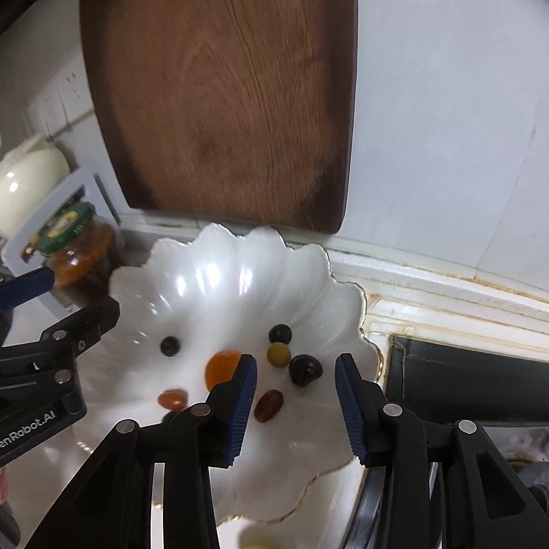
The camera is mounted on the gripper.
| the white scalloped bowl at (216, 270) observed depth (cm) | 28.6 |
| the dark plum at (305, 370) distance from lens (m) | 0.213 |
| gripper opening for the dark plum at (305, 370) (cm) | 2.9 |
